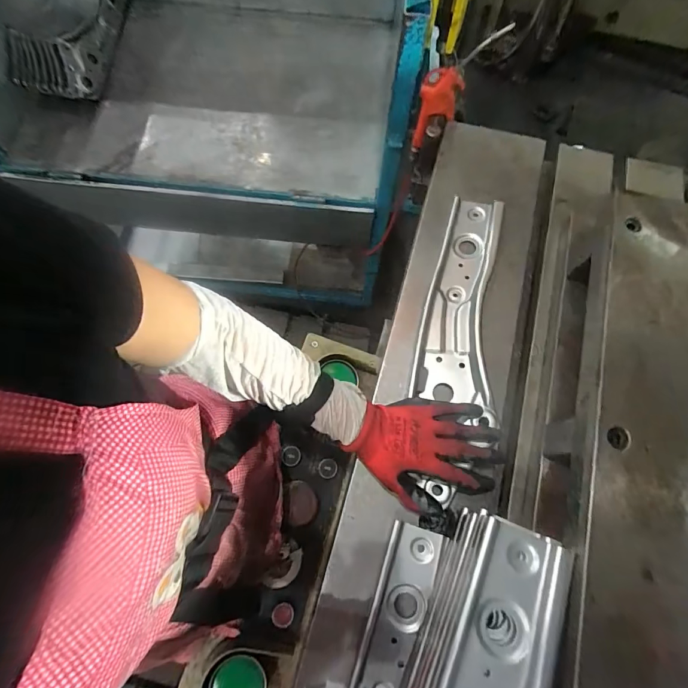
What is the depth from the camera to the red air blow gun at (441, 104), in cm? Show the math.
Opposite edges: (445, 66), (416, 152)
True size across the line of sight ≈ 15.4 cm
Apparent size = sqrt((445 - 416)^2 + (152 - 66)^2) = 91 px
Focal length ≈ 380 px
Depth = focal length * true size / apparent size = 380 * 15.4 / 91 = 64.3 cm
